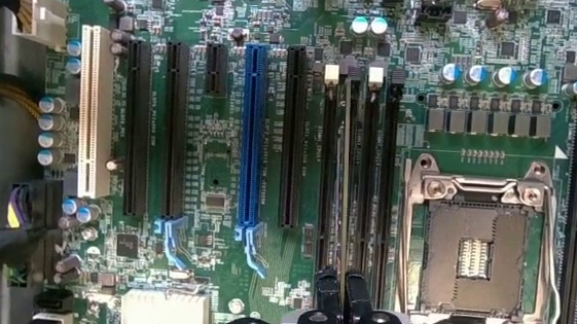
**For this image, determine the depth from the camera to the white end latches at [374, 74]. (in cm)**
18.6 centimeters

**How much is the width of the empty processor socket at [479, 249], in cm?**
4.8 centimeters

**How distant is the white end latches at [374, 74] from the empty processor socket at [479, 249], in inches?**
4.1 inches

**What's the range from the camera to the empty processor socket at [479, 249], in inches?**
8.1 inches

